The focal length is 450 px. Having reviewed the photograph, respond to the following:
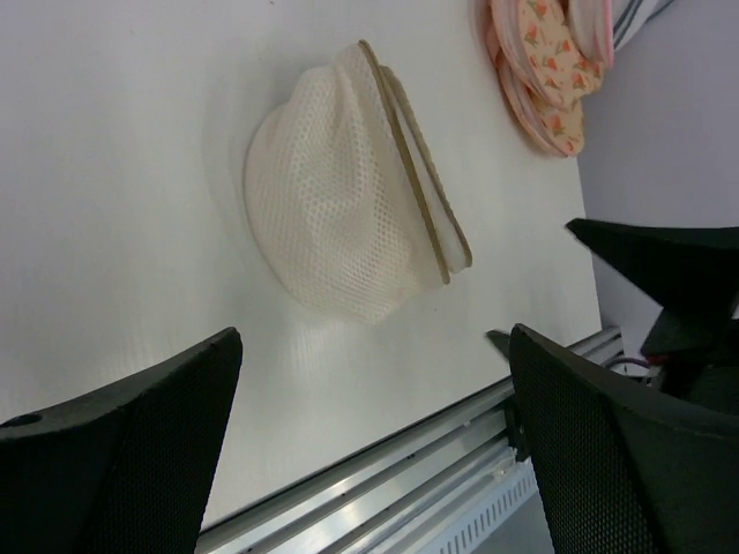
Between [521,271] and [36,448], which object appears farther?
[521,271]

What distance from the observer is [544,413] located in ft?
0.382

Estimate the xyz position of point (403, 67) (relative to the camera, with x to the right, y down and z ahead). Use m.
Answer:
(0.027, -0.204, 0.434)

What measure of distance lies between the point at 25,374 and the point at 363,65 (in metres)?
0.242

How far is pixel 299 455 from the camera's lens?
0.312m

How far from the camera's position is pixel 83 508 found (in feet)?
0.232

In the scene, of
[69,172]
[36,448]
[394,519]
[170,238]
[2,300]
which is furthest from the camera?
[394,519]

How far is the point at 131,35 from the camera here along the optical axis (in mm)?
259

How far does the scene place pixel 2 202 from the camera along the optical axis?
8.32 inches

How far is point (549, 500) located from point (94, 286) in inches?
9.14

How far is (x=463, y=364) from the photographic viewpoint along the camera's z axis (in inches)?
17.94

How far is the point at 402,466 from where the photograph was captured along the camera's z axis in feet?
1.258

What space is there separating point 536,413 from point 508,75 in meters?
0.526

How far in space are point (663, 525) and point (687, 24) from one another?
82.3 centimetres

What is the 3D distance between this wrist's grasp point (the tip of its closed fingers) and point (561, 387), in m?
0.063

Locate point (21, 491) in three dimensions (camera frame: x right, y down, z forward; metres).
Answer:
(-0.046, 0.028, 0.059)

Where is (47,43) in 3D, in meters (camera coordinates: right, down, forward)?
(-0.169, -0.121, 0.230)

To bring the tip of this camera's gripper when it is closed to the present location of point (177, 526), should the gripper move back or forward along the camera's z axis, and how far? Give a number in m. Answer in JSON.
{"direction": "back", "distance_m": 0.048}

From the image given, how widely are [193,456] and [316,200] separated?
0.198 meters

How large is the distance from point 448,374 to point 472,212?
0.582 ft

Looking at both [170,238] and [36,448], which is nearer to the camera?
[36,448]

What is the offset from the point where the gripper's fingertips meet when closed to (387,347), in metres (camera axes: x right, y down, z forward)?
(0.011, 0.039, 0.233)

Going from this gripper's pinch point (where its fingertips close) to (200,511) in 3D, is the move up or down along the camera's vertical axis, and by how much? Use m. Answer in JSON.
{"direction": "down", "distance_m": 0.041}

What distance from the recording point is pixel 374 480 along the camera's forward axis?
0.359 metres

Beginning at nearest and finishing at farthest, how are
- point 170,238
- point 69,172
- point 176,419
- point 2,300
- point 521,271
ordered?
point 176,419
point 2,300
point 69,172
point 170,238
point 521,271

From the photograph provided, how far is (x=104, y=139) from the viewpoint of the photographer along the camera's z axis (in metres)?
0.244

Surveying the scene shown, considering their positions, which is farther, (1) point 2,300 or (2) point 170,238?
(2) point 170,238
